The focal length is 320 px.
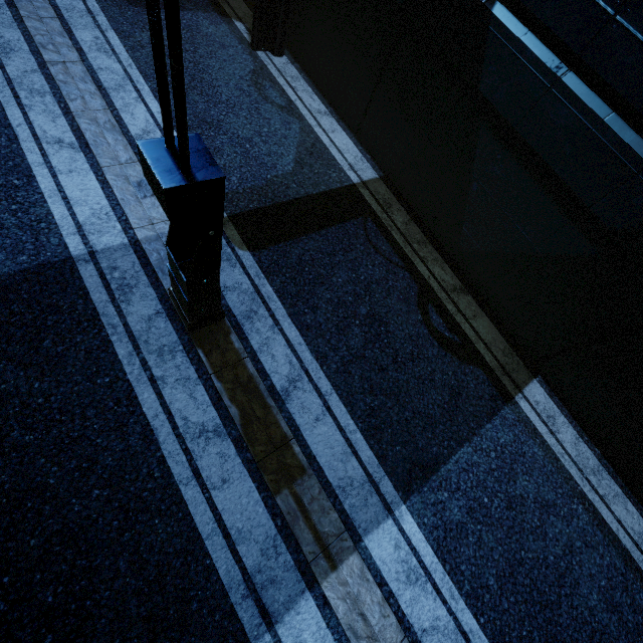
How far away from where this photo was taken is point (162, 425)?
12.5 ft

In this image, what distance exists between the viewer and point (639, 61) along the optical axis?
11.2 feet

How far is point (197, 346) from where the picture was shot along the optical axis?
4297 mm

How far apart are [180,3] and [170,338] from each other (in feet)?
27.1

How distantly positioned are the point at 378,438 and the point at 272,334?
2117 mm

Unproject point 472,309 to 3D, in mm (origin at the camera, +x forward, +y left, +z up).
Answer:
(6133, -2884, 220)

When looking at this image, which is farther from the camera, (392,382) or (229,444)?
(392,382)

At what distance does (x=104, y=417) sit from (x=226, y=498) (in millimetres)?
1677

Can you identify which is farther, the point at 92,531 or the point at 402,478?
the point at 402,478

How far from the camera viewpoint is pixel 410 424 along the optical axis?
15.6 feet

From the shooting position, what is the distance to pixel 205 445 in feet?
12.7

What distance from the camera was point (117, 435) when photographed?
3645 mm

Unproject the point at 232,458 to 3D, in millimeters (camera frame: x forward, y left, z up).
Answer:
(3916, 1083, -1670)

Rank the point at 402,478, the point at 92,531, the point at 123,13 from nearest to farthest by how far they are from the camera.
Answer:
the point at 92,531 → the point at 402,478 → the point at 123,13

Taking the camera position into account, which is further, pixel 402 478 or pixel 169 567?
pixel 402 478

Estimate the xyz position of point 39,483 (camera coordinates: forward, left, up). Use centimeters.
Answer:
(328, 288, -166)

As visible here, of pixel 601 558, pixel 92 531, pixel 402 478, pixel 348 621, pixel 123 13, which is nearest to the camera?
pixel 92 531

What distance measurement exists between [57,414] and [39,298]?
58.8 inches

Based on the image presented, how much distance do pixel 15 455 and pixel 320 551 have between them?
11.3 feet

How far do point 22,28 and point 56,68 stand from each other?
120cm

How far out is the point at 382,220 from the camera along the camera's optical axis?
641 centimetres

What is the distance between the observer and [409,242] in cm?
638

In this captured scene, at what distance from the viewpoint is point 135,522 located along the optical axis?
3377 mm
